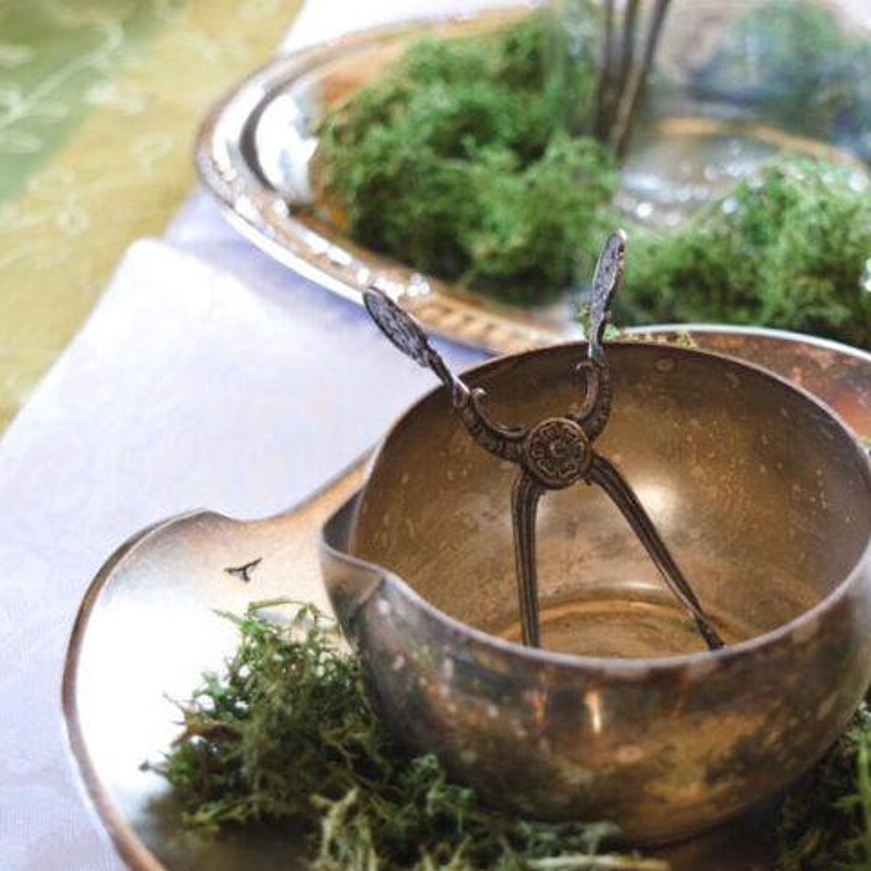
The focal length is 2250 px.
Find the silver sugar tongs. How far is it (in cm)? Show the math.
Location: (552, 441)
Edge pixels: (378, 290), (711, 647)
Apparent size = sqrt((711 - 378)**2 + (647 - 290)**2) = 488 px
True size ~ 10.0 cm
Depth = focal length * true size / apparent size = 2250 * 10.0 / 488 = 46.1 cm
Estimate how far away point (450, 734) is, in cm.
41.0
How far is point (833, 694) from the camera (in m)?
0.410
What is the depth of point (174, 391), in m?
0.611
